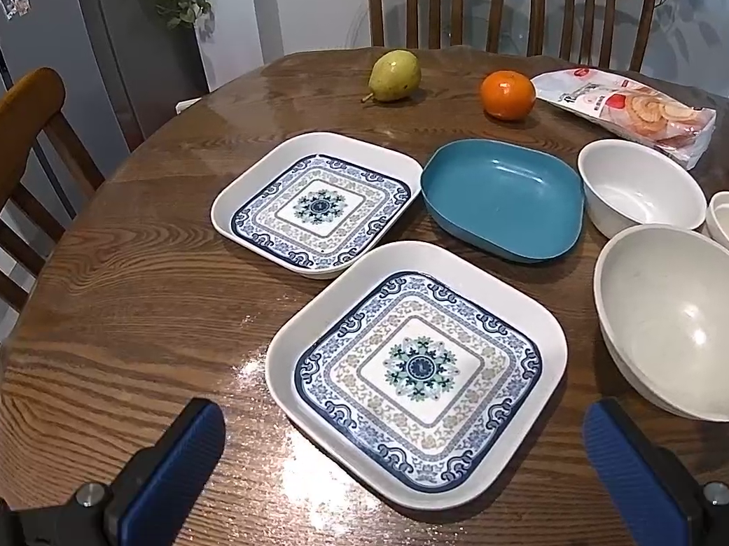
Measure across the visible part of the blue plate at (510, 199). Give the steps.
Actual size: about 13.1 cm
Edges: (422, 178), (582, 221)
Size in the image = sqrt((582 - 422)^2 + (221 - 178)^2) = 166 px
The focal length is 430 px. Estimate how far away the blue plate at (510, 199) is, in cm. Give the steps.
Depth = focal length * actual size / size in the image = 430 * 13.1 / 166 = 33.9 cm
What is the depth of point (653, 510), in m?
0.07
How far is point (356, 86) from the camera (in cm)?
50.0
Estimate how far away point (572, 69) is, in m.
0.51
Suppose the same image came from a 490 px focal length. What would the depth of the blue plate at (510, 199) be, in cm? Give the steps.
Depth = focal length * actual size / size in the image = 490 * 13.1 / 166 = 38.7 cm
